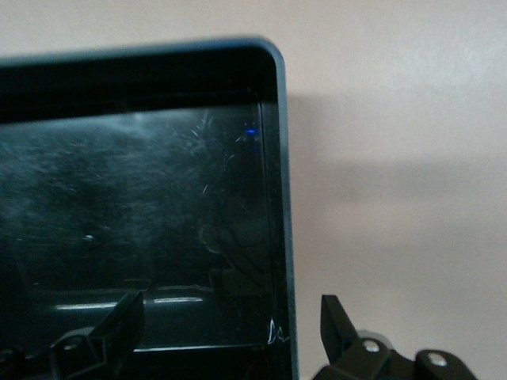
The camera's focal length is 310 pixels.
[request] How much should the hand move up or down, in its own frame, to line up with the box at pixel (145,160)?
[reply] 7.5 cm up
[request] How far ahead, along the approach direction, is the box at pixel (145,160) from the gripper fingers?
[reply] 8.8 cm
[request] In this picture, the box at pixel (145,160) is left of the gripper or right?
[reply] left
